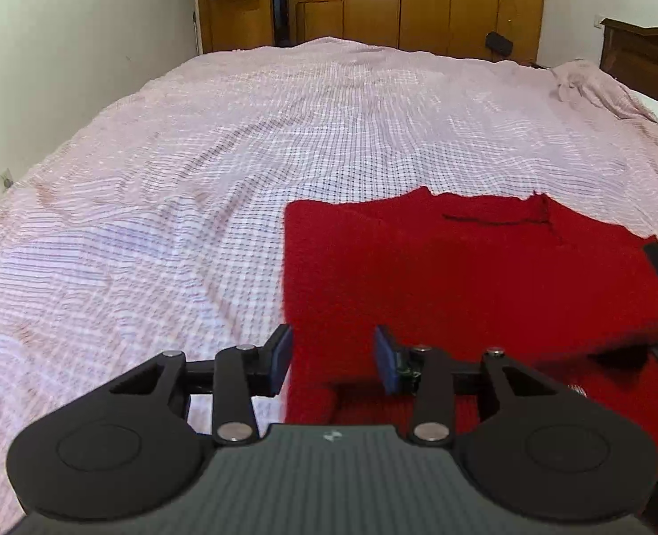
Does the camera see the checked pink bedspread at x=201, y=175 at a greater distance than pixel x=139, y=215? Return JSON.
=> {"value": true}
Which is closer: pixel x=71, y=118, pixel x=384, y=117? Return JSON.
=> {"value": "pixel x=384, y=117"}
